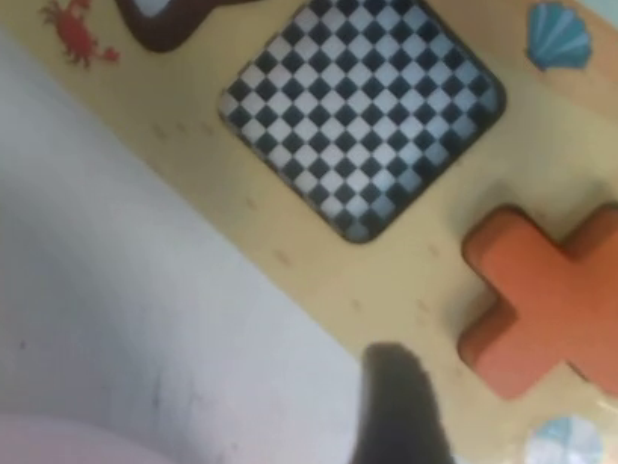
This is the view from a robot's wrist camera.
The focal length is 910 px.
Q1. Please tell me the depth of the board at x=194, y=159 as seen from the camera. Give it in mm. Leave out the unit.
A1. 141

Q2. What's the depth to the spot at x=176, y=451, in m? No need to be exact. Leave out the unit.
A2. 0.16

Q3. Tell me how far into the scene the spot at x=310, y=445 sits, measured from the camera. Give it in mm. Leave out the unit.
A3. 159

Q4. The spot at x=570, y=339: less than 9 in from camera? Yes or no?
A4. Yes

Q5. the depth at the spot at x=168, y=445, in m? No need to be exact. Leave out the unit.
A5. 0.16

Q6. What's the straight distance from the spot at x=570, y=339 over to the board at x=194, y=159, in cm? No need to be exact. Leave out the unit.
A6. 7

